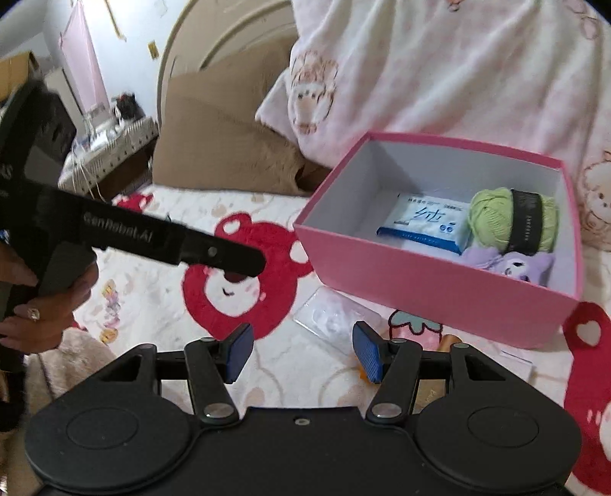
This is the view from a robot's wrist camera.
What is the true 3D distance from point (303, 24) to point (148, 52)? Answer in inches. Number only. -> 39.4
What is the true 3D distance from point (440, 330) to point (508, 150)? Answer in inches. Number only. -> 9.4
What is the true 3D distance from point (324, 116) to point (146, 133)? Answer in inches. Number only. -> 50.8
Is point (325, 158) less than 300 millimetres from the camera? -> No
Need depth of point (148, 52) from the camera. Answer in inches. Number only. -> 33.7
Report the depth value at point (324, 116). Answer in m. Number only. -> 0.403
